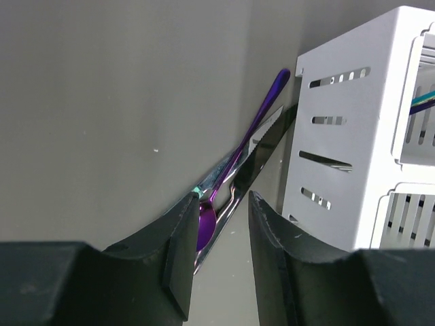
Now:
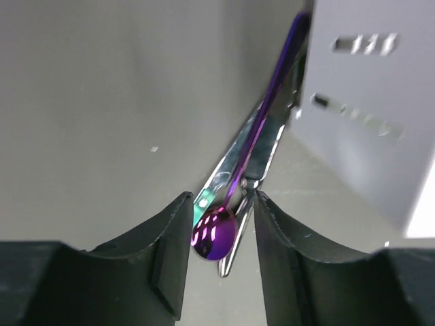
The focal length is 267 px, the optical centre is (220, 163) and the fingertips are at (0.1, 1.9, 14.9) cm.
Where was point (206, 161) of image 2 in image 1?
[202, 166]
